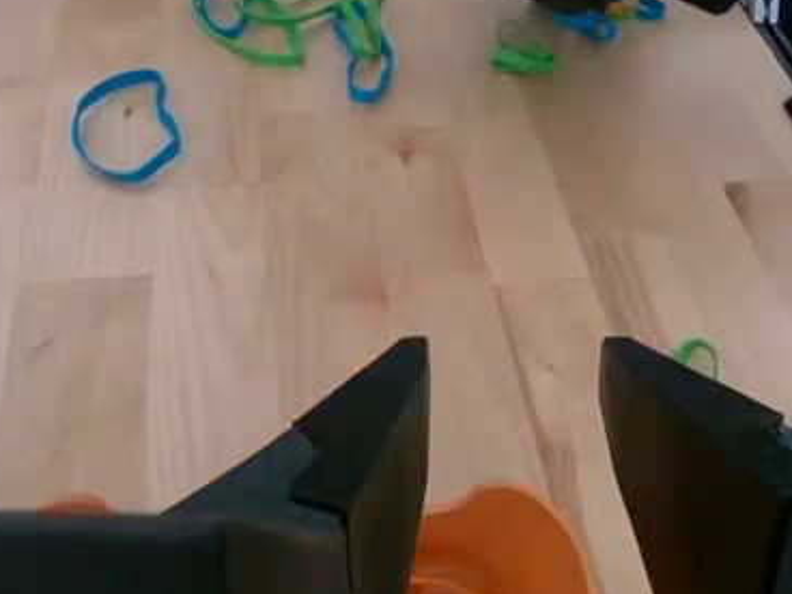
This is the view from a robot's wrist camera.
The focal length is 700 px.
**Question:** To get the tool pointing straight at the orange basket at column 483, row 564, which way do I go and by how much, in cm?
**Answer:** left by 0.2 centimetres, then down by 11.0 centimetres

